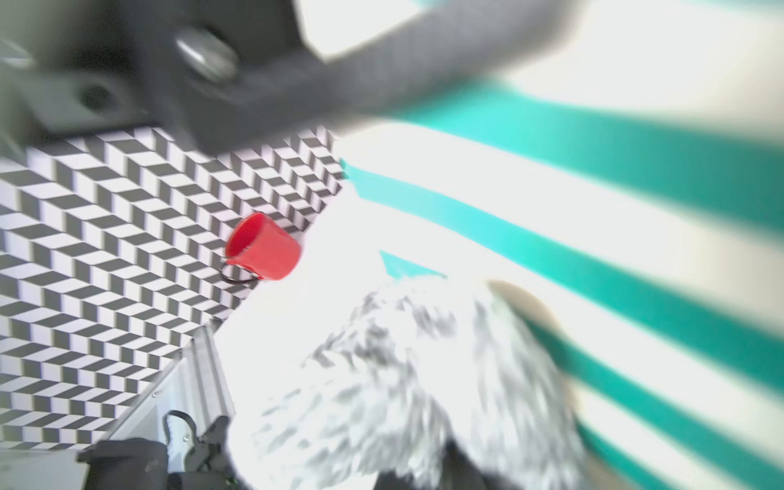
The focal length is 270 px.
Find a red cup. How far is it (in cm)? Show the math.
Location: (263, 248)
Edges: (230, 234), (282, 278)
Size in pixels = sqrt((282 - 230)^2 + (278 - 234)^2) = 68 px
Actual size ≈ 11.4 cm
Depth = focal length * actual size / size in pixels = 270 * 11.4 / 68 = 45.3 cm
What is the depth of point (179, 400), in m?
0.445
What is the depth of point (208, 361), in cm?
46.2
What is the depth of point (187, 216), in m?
0.447
